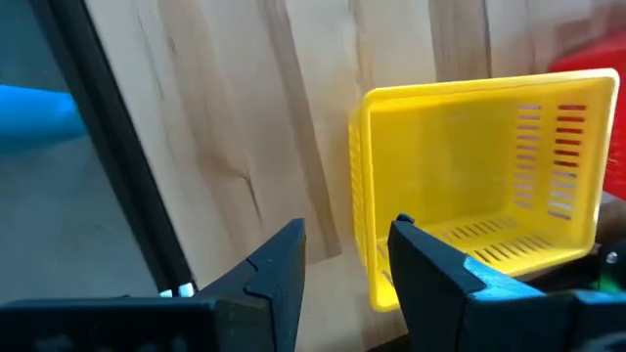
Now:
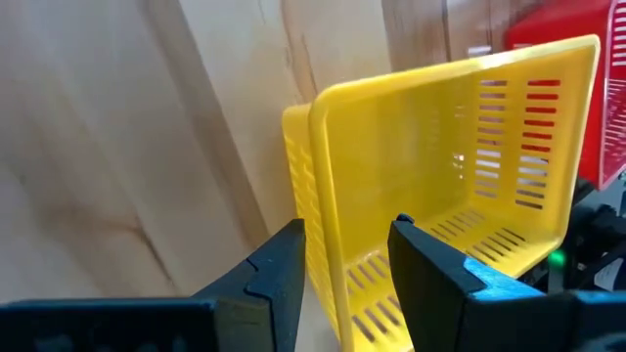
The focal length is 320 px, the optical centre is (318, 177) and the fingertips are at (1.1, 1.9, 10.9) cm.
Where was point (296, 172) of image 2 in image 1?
[353, 153]
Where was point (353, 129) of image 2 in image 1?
[400, 130]
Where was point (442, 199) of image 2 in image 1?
[481, 202]
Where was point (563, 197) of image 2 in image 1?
[589, 209]
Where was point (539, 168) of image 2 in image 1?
[568, 182]
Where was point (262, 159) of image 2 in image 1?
[331, 144]
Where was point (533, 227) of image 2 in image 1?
[561, 235]
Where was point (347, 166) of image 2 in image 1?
[392, 158]
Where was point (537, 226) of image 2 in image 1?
[564, 235]
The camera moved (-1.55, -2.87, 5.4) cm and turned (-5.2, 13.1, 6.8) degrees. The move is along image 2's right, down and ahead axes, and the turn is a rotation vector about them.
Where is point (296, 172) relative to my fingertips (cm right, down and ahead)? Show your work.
Match in image 1: (353, 153)
Lens distortion: small
With the camera's turn undone = (353, 153) rotated by (5.2, -13.1, -6.8) degrees = (275, 124)
Disparity in y = 124 - 172 = -48 px
Pixels from centre = 124 - 177 = -53 px
Depth = (focal length * move down - pixels from centre * move ahead) / disparity = (320 * (-2.87) - (-53) * 5.4) / (-48) = (-918.4 - (-286.2)) / (-48) = -632.2 / (-48) = 13.2 cm
Right of the camera = (x - centre x) * depth / focal length = (296 - 318) * 13.2 / 320 = -0.9 cm
Down from the camera = (y - centre y) * depth / focal length = (172 - 177) * 13.2 / 320 = -0.2 cm
From the fingertips = (right, down, depth) - fingertips = (-0.9, -0.2, 13.2) - (1.1, 1.9, 10.9) = (-2.0, -2.1, 2.3) cm
Between the fingers? no
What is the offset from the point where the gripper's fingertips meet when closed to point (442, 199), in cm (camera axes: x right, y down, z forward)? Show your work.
Match in image 1: (481, 202)
Lens distortion: small
With the camera's turn undone = (481, 202) rotated by (5.2, -13.1, -6.8) degrees = (397, 158)
Disparity in x = 397 - 442 = -45 px
Pixels from centre = 397 - 318 = 79 px
Depth = (focal length * move right - pixels from centre * move ahead) / disparity = (320 * (-1.55) - 79 * 5.4) / (-45) = (-496 - 426.6) / (-45) = -922.6 / (-45) = 20.5 cm
Right of the camera = (x - centre x) * depth / focal length = (442 - 318) * 20.5 / 320 = 7.9 cm
Down from the camera = (y - centre y) * depth / focal length = (199 - 177) * 20.5 / 320 = 1.4 cm
From the fingertips = (right, down, depth) - fingertips = (7.9, 1.4, 20.5) - (1.1, 1.9, 10.9) = (6.8, -0.5, 9.6) cm
Between the fingers? no
